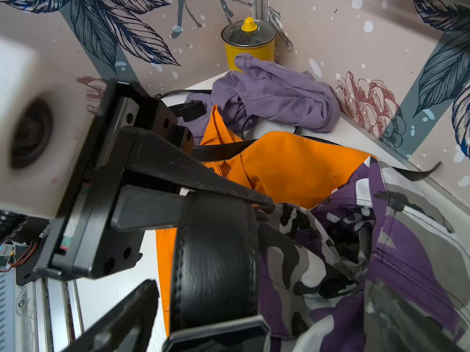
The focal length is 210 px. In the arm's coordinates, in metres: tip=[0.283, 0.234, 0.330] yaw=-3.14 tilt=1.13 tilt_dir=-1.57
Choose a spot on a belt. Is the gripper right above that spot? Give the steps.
Belt: pixel (214, 253)
Where the gripper would land: (263, 289)
Error right in the image ≈ -0.021 m
Error up in the image ≈ 0.010 m
Image right, in the arm's axes = (cos(yaw), sin(yaw)) = (cos(-3.14), sin(-3.14)) = (-1.000, -0.002)
Image up, in the arm's axes = (-sin(yaw), cos(yaw)) = (0.002, -1.000)
Move = error right × image right + error up × image up = -0.021 × (-1.000, -0.002) + 0.010 × (0.002, -1.000) = (0.021, -0.010) m
Goal = tip + move = (0.283, 0.234) + (0.021, -0.010) = (0.304, 0.224) m
Length of the move = √(0.021² + (-0.010)²) = 0.023 m
Lined up (within 0.02 m)? 0.023 ≥ 0.02, so no
